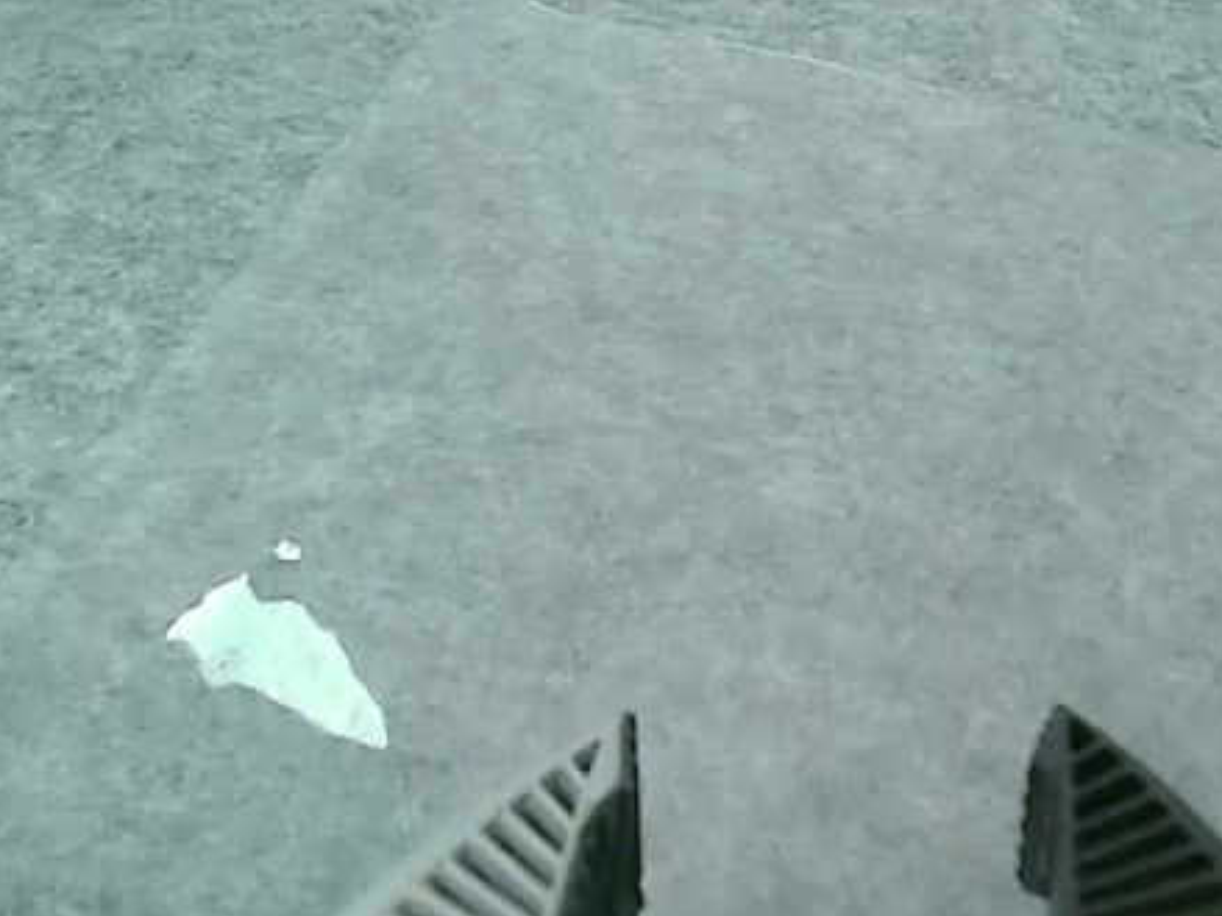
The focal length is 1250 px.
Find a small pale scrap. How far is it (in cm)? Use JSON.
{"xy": [276, 658], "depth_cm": 22.1}
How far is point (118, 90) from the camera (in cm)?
31.3
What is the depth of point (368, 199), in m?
0.296
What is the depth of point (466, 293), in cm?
27.9
